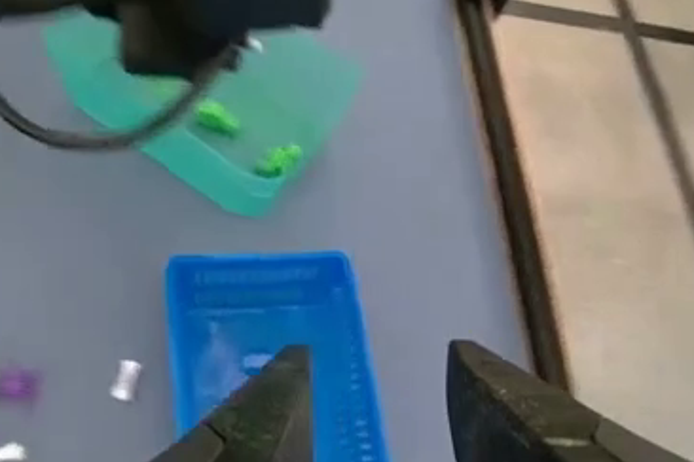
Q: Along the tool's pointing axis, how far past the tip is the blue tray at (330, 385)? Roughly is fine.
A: 0.25 metres.
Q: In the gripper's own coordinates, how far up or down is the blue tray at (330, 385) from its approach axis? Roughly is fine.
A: 0.15 metres down.
